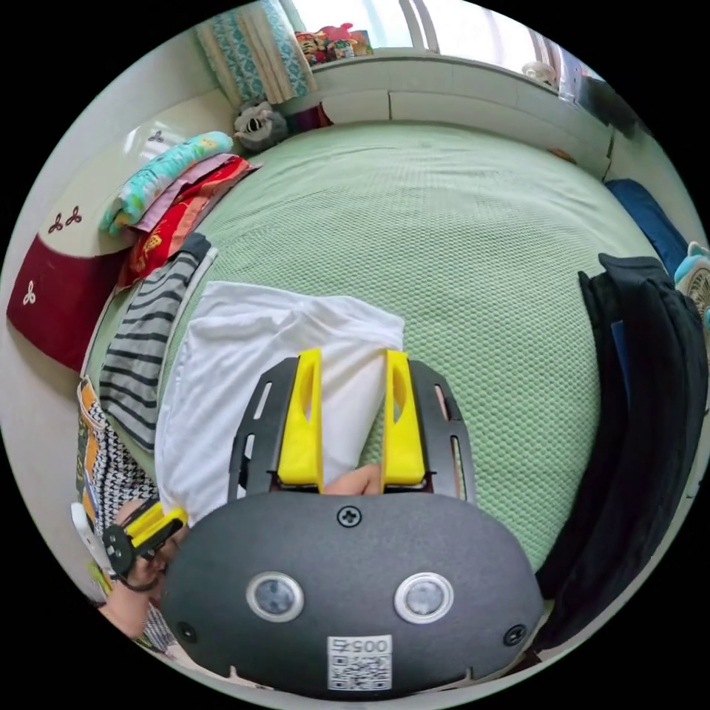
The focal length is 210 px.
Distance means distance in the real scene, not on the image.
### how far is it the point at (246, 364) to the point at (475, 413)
The Euclidean distance from the point at (246, 364) to the point at (475, 413) measures 0.226 m.

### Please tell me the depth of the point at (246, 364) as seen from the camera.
Seen from the camera, the point at (246, 364) lies at a depth of 0.201 m.

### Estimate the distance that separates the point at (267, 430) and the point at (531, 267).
Measured point to point, the point at (267, 430) and the point at (531, 267) are 0.307 m apart.

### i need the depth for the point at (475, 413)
The point at (475, 413) appears at a camera distance of 0.155 m.

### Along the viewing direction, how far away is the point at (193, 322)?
Relative to the camera, the point at (193, 322) sits at a depth of 0.214 m.

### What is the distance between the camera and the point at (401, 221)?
From the look of it, the point at (401, 221) is 0.244 m from the camera.

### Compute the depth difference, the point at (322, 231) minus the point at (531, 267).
The point at (322, 231) is farther from the camera than the point at (531, 267) by 0.078 m.

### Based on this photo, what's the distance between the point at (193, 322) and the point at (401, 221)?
Measured point to point, the point at (193, 322) and the point at (401, 221) are 0.306 m apart.

